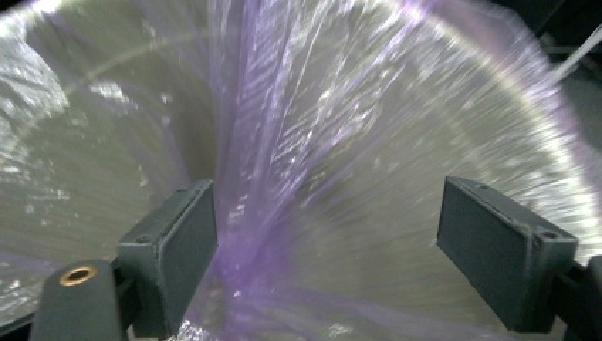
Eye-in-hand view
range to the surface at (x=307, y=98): 15.5 centimeters.
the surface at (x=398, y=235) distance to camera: 12.6 centimeters.
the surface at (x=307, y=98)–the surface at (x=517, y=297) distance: 11.8 centimeters.
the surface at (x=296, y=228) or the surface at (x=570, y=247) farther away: The surface at (x=296, y=228).
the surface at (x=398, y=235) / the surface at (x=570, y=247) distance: 6.8 centimeters.
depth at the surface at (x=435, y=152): 12.1 centimeters.
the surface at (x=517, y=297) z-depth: 6.6 centimeters.
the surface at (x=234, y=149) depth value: 18.1 centimeters.
